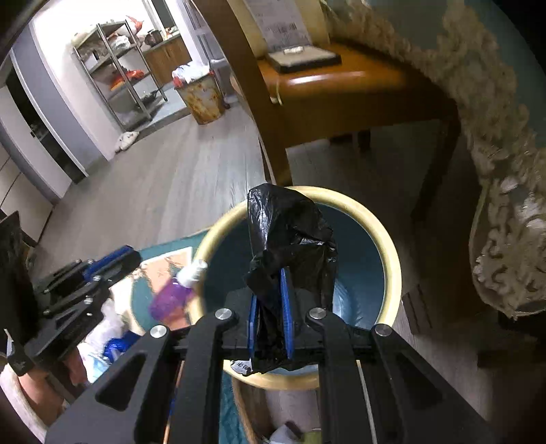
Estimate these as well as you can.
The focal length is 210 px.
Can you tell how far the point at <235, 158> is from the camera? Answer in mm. 819mm
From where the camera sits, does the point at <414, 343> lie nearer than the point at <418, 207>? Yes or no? yes
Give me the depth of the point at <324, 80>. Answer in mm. 178mm
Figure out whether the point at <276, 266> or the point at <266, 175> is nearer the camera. the point at <276, 266>
